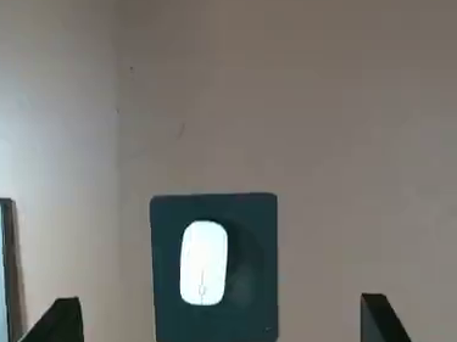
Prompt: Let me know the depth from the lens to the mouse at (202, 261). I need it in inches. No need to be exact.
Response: 23

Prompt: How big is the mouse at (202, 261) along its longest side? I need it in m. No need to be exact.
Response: 0.11

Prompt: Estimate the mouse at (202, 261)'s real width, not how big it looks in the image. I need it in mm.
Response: 57

